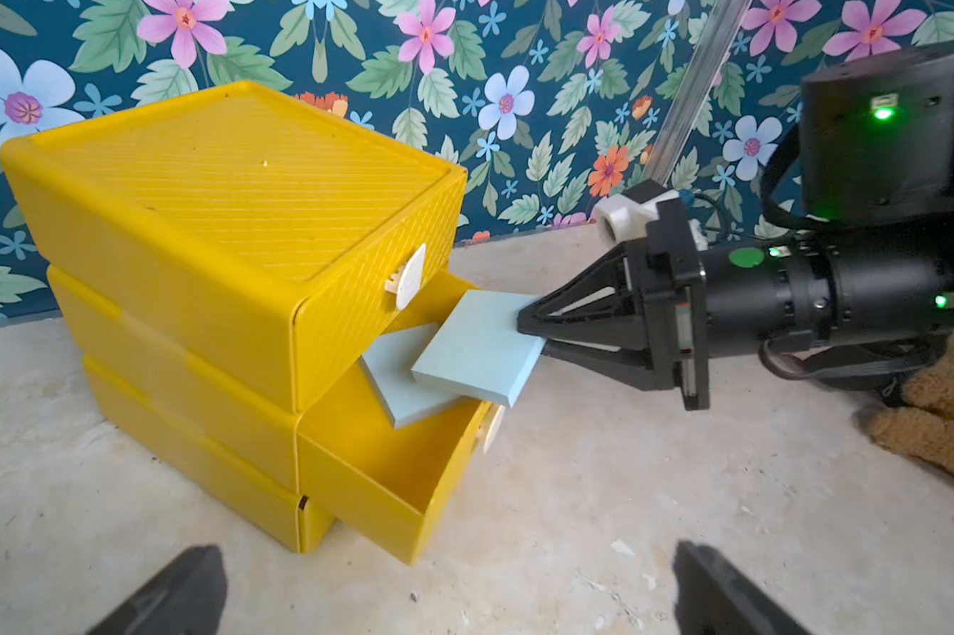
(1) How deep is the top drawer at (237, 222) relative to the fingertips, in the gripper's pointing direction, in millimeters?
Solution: About 179 mm.
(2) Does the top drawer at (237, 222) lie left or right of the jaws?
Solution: Left.
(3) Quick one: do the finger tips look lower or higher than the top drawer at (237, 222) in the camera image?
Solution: Lower.
